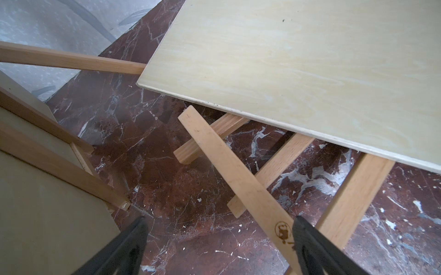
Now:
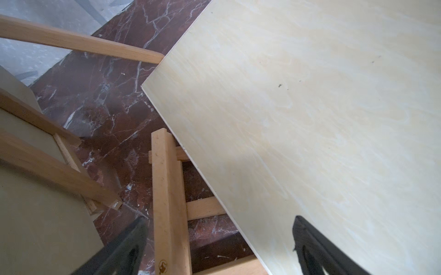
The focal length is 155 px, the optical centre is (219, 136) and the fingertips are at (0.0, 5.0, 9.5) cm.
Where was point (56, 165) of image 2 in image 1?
[72, 168]
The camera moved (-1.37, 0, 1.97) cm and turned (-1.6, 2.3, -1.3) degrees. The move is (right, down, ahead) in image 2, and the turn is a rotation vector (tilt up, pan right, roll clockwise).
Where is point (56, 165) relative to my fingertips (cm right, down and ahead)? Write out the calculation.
In image 1: (72, 168)
Lens distortion: small
Corrected for the turn = (72, 168) rotated by (1.6, -2.3, 1.3) degrees = (60, 161)
Disparity in x = 60 - 56 = 4 px, too small to triangulate
Estimated depth ≈ 16.4 cm
Right of the camera ≈ -17.3 cm
Down from the camera ≈ 2.9 cm
Offset = (right, down, depth) - fingertips = (-17.3, 2.9, 16.4) - (0.0, 5.0, 9.5) = (-17.3, -2.1, 6.9) cm
Is that point where the fingertips would close? no
